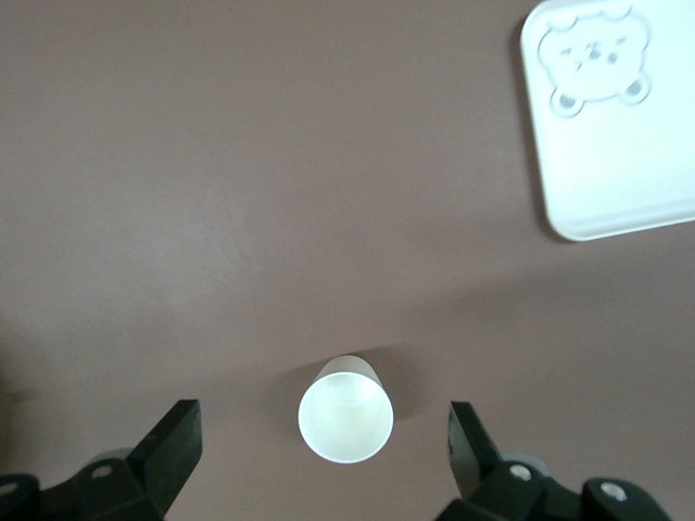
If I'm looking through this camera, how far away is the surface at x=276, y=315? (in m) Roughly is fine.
The camera is 0.42 meters from the surface at x=276, y=315.
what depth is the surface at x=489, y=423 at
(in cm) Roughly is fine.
42 centimeters.
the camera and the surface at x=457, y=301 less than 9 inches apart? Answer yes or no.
No.
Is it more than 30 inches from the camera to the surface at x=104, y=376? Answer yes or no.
No.
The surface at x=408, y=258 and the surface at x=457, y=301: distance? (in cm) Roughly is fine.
~6 centimeters
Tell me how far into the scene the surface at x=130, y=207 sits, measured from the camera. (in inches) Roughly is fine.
Looks like 16 inches.
